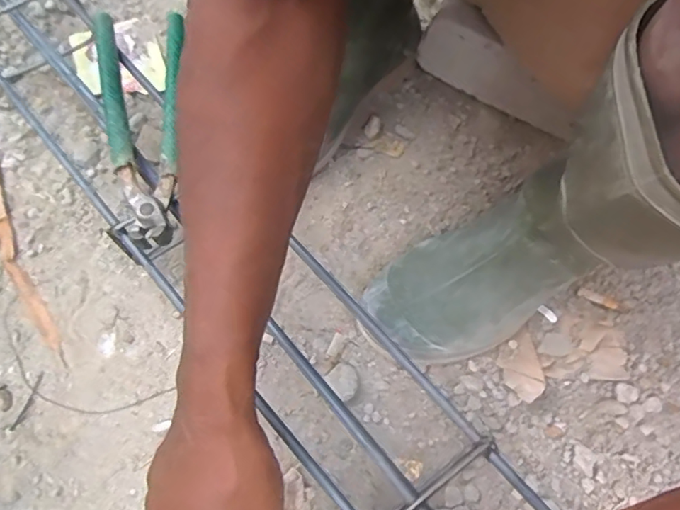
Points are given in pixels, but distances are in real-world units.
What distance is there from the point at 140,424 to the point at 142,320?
9.2 centimetres

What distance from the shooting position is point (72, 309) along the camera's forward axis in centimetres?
50.1

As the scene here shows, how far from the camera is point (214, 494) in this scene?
28.0 cm

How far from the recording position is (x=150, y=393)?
0.475 m

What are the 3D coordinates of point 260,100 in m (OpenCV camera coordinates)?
(-0.041, -0.079, 0.275)

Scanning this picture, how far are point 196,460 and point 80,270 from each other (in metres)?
0.306

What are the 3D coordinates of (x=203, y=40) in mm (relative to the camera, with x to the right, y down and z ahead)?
(-69, -109, 274)

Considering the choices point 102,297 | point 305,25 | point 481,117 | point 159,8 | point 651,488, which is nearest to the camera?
point 305,25

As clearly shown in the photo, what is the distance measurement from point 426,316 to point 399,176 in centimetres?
17.4

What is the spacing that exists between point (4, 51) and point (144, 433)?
1.546 ft

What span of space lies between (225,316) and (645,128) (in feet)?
0.691

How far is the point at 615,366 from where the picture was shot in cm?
46.5

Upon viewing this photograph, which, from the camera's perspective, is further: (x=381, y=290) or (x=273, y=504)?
(x=381, y=290)

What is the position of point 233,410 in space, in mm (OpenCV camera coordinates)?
(-57, 83, 286)

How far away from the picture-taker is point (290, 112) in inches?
11.28

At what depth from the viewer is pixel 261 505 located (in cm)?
29.5

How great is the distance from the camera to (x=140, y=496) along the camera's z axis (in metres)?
0.438

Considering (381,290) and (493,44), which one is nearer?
(381,290)

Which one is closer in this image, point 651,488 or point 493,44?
point 651,488

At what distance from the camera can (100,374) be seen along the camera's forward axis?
0.479 metres

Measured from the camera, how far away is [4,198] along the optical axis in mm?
546

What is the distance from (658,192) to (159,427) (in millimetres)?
412

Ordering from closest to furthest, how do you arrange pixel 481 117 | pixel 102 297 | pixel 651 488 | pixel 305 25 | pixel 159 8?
pixel 305 25 < pixel 651 488 < pixel 102 297 < pixel 481 117 < pixel 159 8
